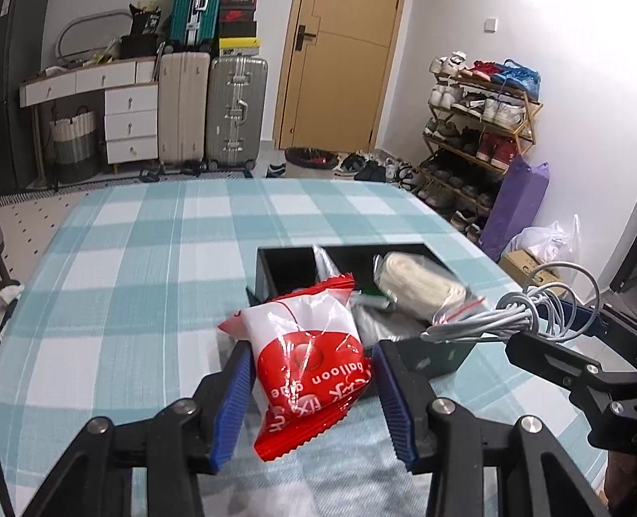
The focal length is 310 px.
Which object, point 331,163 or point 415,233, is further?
point 331,163

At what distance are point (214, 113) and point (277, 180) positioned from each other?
1.34m

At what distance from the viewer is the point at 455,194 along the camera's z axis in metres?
1.75

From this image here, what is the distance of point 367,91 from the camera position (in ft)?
7.55

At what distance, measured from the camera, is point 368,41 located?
202.6cm

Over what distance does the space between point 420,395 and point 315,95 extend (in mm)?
2504

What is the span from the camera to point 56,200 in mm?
1268

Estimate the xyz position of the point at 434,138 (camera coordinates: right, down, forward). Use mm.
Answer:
(692, -722, 1651)

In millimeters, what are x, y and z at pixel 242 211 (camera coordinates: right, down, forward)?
(-118, -74, 465)

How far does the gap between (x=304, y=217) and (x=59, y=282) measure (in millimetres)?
364

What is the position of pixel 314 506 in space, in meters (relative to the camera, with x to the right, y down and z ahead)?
(-0.002, 0.158, 0.149)

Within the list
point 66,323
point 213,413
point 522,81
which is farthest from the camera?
point 522,81

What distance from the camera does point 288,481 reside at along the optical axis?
0.16 m

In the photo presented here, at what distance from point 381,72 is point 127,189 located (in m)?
2.44

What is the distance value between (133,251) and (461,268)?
458 millimetres

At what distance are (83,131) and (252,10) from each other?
4.172ft

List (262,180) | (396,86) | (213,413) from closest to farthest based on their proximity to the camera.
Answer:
(213,413)
(262,180)
(396,86)

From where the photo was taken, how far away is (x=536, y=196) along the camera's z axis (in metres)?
1.20

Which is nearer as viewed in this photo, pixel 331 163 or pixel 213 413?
pixel 213 413

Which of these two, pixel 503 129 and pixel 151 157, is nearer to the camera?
pixel 503 129

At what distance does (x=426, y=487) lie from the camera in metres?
0.17

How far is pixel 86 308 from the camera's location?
0.24 metres

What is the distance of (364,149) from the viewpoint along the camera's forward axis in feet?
8.64
